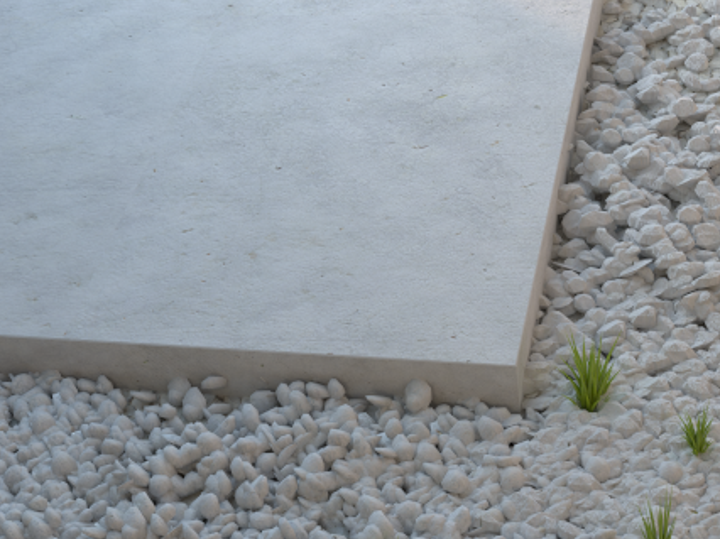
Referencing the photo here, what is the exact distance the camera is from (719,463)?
2.21 metres

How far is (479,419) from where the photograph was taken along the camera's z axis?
2.37 m

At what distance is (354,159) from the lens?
2782 mm

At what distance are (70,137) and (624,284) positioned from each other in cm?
113

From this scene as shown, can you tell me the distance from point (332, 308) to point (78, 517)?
0.54m

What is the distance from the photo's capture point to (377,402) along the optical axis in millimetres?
2377

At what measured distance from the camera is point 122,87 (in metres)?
3.07

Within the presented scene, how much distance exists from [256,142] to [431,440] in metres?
0.80

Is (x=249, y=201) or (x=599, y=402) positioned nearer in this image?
(x=599, y=402)

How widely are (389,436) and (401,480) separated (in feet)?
0.28

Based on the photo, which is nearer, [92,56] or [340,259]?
[340,259]

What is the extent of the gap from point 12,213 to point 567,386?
1103mm

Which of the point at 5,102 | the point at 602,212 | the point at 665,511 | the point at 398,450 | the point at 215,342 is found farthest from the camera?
the point at 5,102

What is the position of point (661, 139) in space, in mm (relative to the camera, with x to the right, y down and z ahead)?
(556, -236, 2811)

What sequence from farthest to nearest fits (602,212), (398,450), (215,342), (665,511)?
(602,212) > (215,342) > (398,450) > (665,511)

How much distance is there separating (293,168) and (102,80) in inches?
21.6

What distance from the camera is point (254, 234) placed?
2.66 metres

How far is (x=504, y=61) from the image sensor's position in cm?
295

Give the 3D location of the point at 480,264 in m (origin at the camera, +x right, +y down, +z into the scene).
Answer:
(0.20, -0.01, 2.51)

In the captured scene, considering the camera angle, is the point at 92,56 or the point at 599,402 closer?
the point at 599,402

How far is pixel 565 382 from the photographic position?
2393 mm

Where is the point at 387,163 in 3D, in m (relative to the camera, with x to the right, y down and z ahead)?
(0.05, -0.19, 2.76)

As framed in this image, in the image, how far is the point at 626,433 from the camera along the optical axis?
229 centimetres
